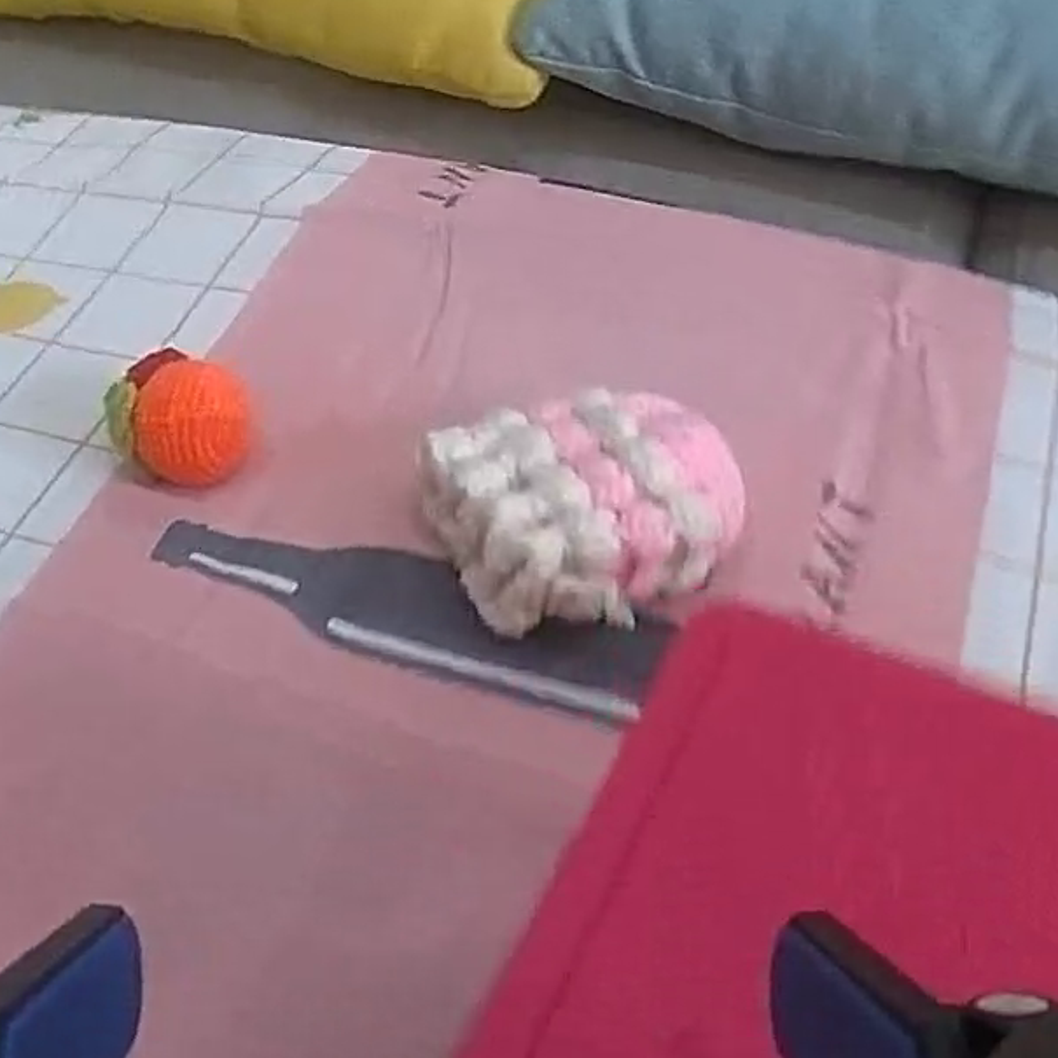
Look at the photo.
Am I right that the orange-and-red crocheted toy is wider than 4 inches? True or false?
false
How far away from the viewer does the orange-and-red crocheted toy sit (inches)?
16.7 inches
